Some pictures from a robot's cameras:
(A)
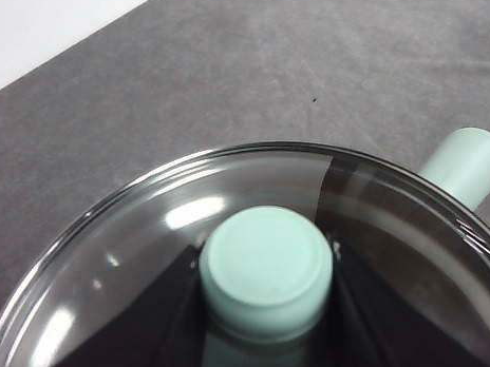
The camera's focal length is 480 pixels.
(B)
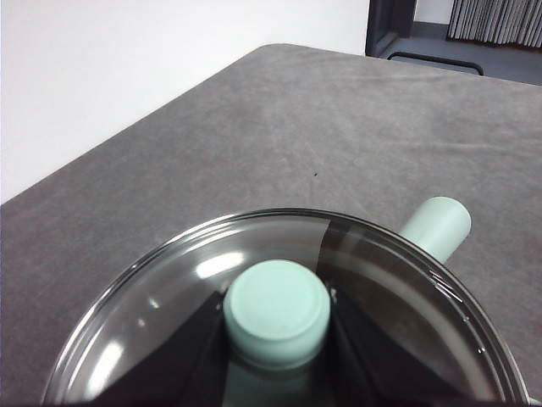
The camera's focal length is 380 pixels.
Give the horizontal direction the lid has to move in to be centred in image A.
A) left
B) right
A
